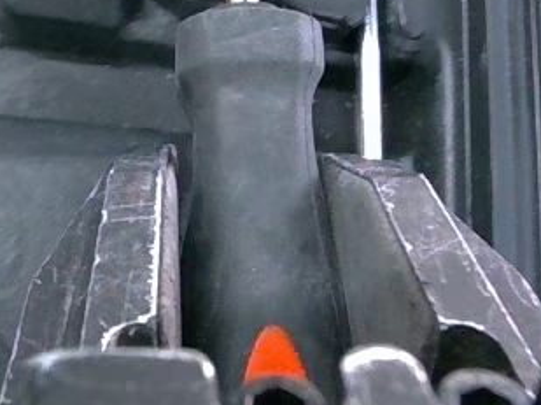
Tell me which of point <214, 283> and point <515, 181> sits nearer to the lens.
Point <214, 283>
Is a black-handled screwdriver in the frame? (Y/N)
Y
